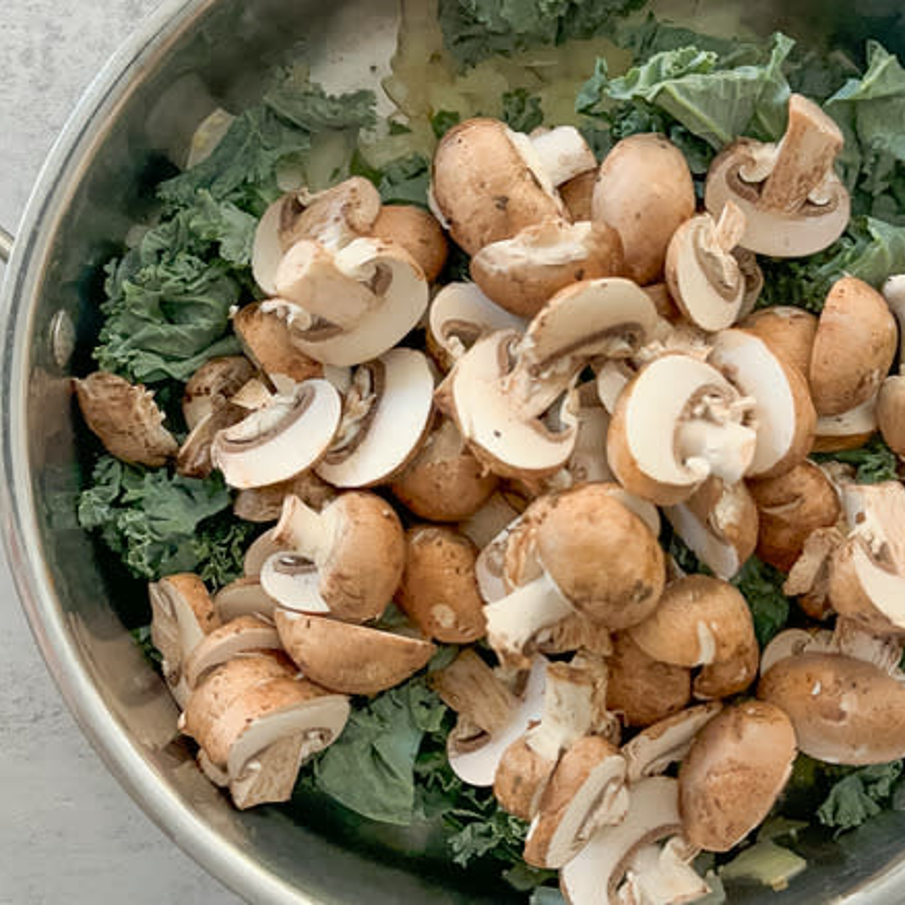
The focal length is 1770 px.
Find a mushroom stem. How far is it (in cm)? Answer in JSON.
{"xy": [802, 158], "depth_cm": 44.8}
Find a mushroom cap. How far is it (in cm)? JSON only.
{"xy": [350, 653], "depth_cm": 44.3}
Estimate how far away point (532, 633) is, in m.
0.43
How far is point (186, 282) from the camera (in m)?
0.47
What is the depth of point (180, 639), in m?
0.47
